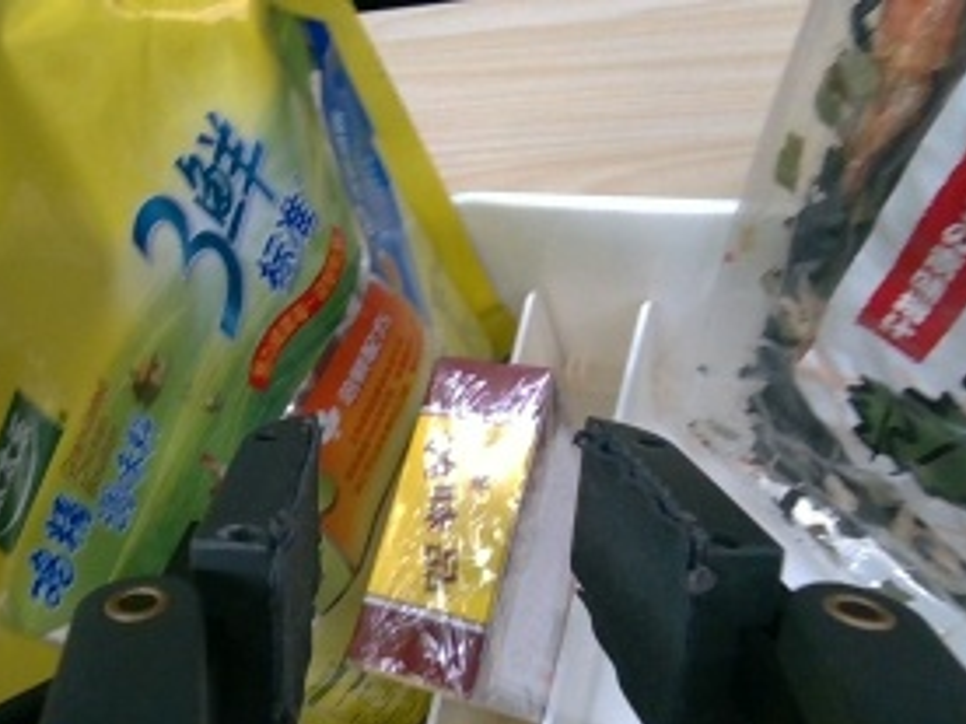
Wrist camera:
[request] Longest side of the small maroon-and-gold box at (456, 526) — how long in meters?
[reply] Around 0.057 m long.
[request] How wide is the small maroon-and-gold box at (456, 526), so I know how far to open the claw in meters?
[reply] Around 0.022 m across.
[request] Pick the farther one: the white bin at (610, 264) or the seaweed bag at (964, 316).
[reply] The farther one is the white bin.
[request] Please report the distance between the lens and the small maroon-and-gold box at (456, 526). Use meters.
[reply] Depth: 0.131 m.
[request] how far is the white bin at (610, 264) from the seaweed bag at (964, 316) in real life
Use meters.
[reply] Straight line: 0.087 m.
